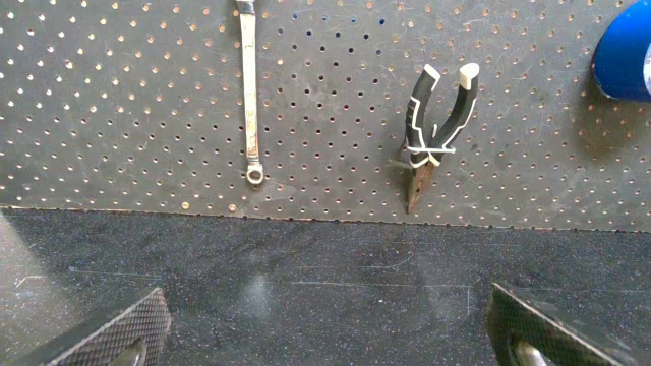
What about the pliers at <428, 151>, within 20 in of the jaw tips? yes
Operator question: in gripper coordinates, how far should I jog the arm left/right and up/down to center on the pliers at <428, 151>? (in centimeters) 9.0 cm right and 3.9 cm down
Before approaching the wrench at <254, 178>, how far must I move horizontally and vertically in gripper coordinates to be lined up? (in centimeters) 8.6 cm left and 8.1 cm down
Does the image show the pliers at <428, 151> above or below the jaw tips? above
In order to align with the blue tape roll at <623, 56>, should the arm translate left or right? right
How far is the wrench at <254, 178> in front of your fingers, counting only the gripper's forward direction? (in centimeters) ~24.9 cm
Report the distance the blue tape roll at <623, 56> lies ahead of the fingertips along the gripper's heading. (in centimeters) ~25.5 cm
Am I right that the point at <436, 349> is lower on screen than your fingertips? yes
